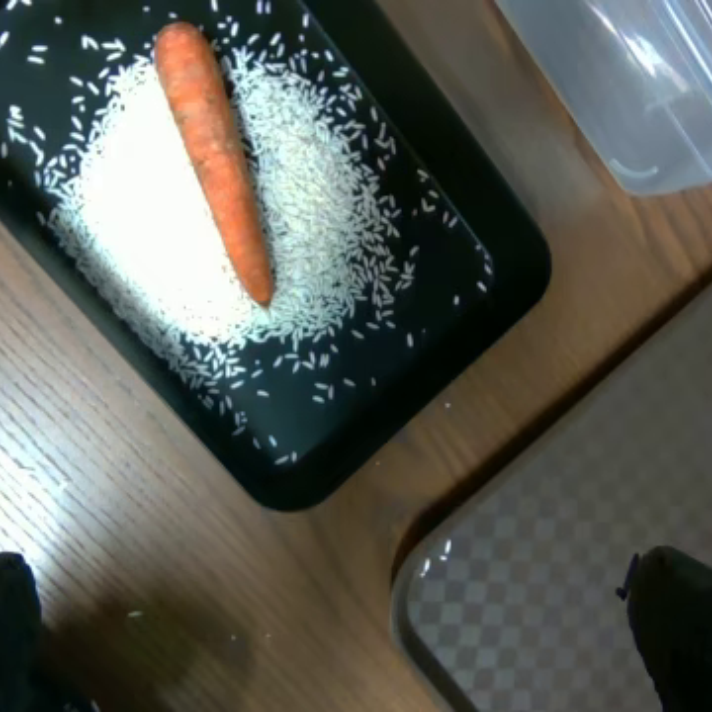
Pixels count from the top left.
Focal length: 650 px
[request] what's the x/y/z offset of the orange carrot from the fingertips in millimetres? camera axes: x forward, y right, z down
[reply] (184, -60, -156)
